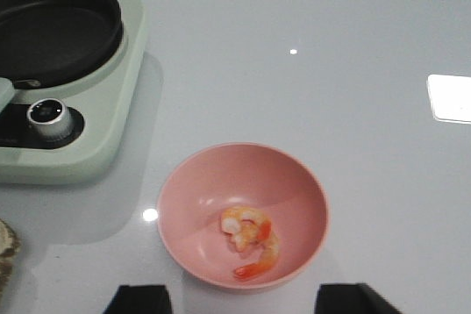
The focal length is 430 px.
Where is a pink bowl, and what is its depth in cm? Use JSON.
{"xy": [224, 175], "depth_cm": 38.1}
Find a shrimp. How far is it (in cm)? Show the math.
Pixel: (269, 254)
Endpoints: (242, 279), (278, 242)
Size in pixels = √((278 − 242)² + (279 − 242)²) = 52 px
Physical size ≈ 4.3 cm
Distance = focal length × physical size / size in pixels = 430 × 4.3 / 52 = 35.6 cm
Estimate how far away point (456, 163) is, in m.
0.436
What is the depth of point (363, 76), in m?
0.509
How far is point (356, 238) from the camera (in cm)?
38.7
